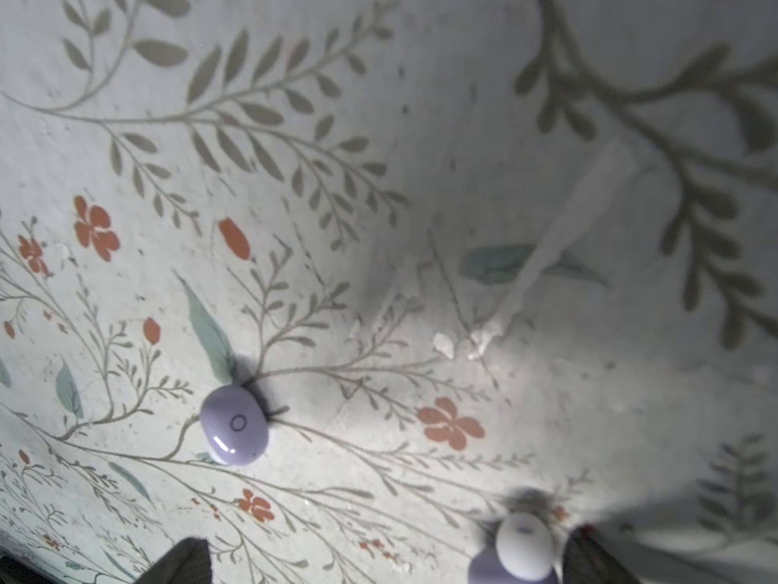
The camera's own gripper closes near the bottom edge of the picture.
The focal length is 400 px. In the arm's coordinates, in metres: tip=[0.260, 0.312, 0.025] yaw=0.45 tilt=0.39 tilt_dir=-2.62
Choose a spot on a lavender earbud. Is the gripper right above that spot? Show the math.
Lavender earbud: pixel (231, 416)
Going straight down, the gripper lands at: (418, 504)
Gap right in the picture ≈ -0.047 m
Gap up in the picture ≈ 0.022 m
Picture right, in the arm's axes = (cos(yaw), sin(yaw)) = (cos(0.45), sin(0.45)) = (0.900, 0.435)
Picture up, in the arm's axes = (-sin(yaw), cos(yaw)) = (-0.435, 0.900)
Move = gap right × picture right + gap up × picture up = -0.047 × (0.900, 0.435) + 0.022 × (-0.435, 0.900) = (-0.052, -0.001) m
Goal = tip + move = (0.260, 0.312) + (-0.052, -0.001) = (0.208, 0.311) m
Distance to move = √((-0.052)² + (-0.001)²) = 0.052 m
Lined up (within 0.02 m)? 0.052 ≥ 0.02, so no
